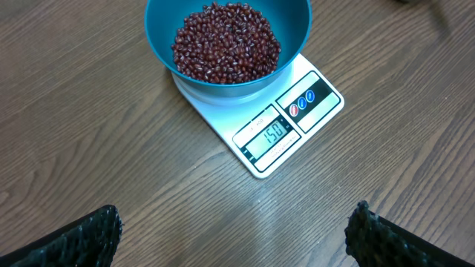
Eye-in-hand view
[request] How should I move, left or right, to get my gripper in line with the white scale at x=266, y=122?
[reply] right
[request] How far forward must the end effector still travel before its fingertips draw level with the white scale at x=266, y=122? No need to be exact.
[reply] 20 centimetres
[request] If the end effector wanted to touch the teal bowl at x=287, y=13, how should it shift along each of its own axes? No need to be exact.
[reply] 6 centimetres right, 8 centimetres up, 24 centimetres forward
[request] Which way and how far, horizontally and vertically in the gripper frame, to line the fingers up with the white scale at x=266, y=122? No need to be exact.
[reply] 3 centimetres right, 4 centimetres down
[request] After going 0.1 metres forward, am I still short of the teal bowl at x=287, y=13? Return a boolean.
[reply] true
